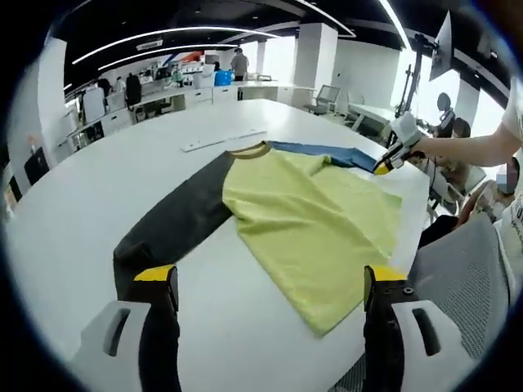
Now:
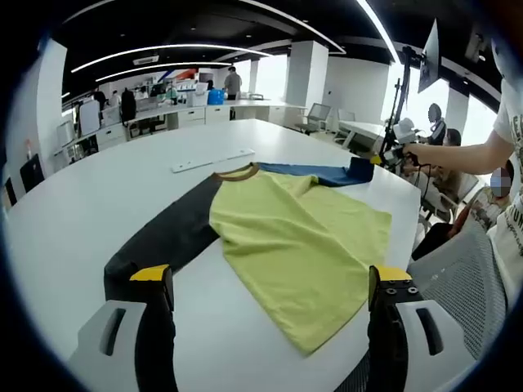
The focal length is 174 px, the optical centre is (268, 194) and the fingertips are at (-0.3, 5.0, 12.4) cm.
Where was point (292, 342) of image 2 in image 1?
[306, 322]
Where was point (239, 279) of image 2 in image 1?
[254, 257]
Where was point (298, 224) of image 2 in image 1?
[312, 203]
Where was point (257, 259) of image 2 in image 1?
[272, 237]
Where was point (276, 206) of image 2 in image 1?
[290, 184]
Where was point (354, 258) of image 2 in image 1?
[368, 239]
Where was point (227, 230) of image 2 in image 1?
[241, 207]
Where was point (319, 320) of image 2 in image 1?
[334, 300]
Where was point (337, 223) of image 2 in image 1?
[351, 203]
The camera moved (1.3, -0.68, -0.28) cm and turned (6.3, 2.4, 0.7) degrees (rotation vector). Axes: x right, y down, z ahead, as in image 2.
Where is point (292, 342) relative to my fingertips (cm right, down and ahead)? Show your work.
Same point in image 1: (306, 322)
Lens distortion: too large to triangulate
Depth ~ 14.5 cm
Right of the camera ~ 2.7 cm
Down from the camera ~ 17.1 cm
Offset = (right, down, depth) - fingertips = (2.7, 17.1, 14.5) - (-0.3, 5.0, 12.4) = (3.0, 12.1, 2.1) cm
Is that point where the fingertips would close? no
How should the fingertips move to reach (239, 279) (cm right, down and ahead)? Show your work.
Same point in image 1: (254, 257)
Lens distortion: small
With the camera's turn undone = (254, 257) rotated by (-6.3, -2.4, -0.7) degrees = (247, 280)
Shift in x = 247 - 239 = 8 px, too small to triangulate
Depth ~ 21.5 cm
Right of the camera ~ -4.0 cm
Down from the camera ~ 11.6 cm
Offset = (right, down, depth) - fingertips = (-4.0, 11.6, 21.5) - (-0.3, 5.0, 12.4) = (-3.7, 6.6, 9.1) cm
Is that point where the fingertips would close? no
